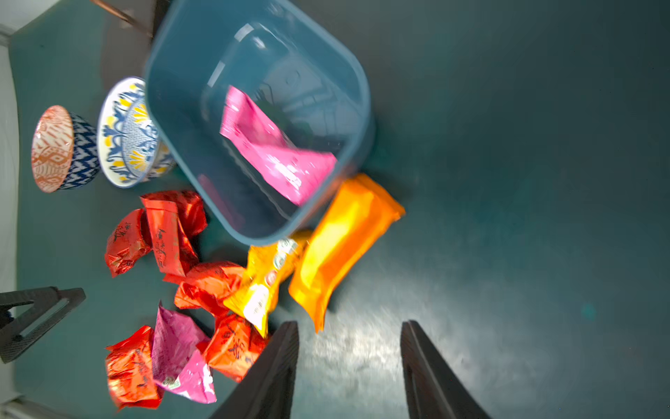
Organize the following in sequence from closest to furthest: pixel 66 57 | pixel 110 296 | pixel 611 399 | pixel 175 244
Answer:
pixel 611 399 → pixel 175 244 → pixel 110 296 → pixel 66 57

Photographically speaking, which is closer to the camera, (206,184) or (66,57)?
(206,184)

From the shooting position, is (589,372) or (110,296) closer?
(589,372)

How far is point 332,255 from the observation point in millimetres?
215

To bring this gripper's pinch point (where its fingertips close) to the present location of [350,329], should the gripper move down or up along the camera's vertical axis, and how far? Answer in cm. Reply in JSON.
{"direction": "down", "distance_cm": 6.3}

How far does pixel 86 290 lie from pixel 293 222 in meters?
0.460

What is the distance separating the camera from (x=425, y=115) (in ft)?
0.719

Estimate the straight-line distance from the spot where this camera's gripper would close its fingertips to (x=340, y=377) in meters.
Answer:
0.177

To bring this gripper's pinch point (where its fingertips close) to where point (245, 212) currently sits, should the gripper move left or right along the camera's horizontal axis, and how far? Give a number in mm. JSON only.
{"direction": "left", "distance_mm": 93}

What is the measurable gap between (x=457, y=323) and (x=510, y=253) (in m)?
0.070

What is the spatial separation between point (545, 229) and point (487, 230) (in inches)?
1.56

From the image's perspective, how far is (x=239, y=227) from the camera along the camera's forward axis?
207mm

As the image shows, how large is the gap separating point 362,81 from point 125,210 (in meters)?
0.420

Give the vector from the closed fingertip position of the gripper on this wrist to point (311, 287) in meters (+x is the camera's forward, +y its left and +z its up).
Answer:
(0.129, 0.025, -0.021)

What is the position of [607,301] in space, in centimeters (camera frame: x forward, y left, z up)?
(17.0, -19.6, -6.4)

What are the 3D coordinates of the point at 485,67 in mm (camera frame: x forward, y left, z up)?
(204, -129, 113)

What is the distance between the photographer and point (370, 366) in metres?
0.225

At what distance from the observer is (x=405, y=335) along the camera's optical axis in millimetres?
86

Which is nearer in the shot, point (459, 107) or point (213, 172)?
point (459, 107)

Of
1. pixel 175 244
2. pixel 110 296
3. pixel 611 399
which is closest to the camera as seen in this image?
pixel 611 399

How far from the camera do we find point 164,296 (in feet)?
1.083

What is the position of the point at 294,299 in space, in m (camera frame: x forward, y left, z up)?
(0.259, 0.047, -0.096)

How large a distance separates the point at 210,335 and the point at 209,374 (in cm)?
4.7

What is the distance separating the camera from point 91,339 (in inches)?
15.00

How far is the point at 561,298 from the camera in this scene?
0.586 feet

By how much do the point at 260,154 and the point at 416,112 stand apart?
15.1 cm

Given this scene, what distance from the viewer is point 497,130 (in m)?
0.198
